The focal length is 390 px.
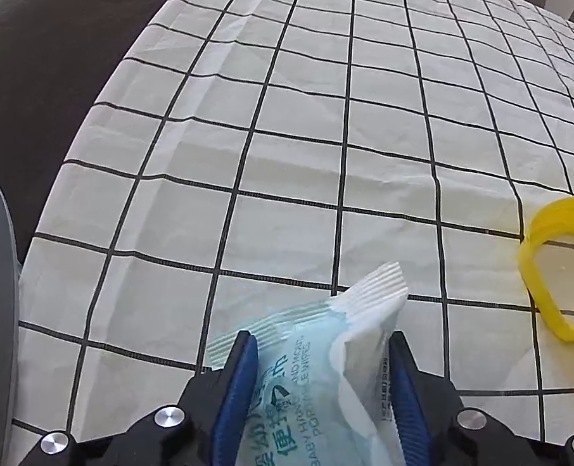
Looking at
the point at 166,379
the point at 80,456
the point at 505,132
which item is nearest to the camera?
the point at 80,456

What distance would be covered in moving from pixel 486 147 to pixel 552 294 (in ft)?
0.302

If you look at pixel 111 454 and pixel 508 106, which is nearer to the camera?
pixel 111 454

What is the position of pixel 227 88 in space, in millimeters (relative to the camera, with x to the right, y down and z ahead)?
(-34, -80, 204)

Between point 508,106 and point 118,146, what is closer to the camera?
point 118,146

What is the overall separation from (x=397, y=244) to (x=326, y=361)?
0.084 m

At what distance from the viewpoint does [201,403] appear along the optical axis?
0.272 ft

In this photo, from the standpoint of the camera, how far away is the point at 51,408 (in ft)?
0.376

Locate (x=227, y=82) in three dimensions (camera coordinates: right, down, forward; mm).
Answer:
(-34, -85, 207)

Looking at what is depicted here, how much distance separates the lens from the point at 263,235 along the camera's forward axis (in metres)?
0.161

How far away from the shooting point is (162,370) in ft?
0.425

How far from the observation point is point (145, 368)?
0.129m

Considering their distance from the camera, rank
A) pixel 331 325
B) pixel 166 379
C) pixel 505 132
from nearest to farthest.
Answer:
pixel 331 325 < pixel 166 379 < pixel 505 132

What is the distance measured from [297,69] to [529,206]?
0.154 meters

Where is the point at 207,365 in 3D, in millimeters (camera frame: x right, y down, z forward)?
(-29, 47, 133)

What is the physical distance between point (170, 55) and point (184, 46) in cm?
1.3

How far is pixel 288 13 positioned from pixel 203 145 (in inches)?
5.90

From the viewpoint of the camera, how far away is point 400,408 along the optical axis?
90 mm

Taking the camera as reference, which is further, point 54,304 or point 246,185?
point 246,185

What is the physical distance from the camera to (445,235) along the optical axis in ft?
0.546

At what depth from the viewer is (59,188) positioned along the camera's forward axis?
158 mm

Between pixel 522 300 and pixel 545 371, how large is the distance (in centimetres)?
3.5

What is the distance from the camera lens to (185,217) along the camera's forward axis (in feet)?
0.529
